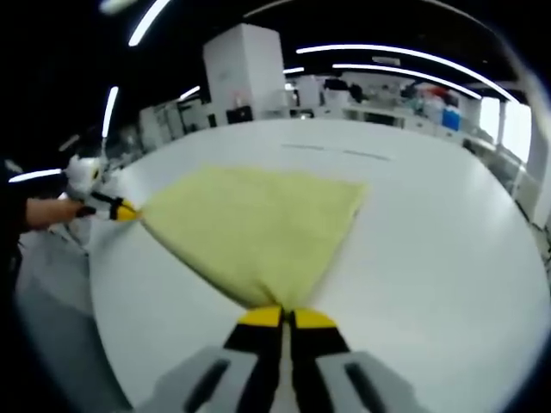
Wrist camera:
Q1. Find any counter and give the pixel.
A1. (430, 241)

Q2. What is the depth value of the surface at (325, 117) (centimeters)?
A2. 203.4

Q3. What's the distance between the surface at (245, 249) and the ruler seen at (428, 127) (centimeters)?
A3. not in this picture

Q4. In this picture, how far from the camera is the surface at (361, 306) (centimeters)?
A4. 12.1

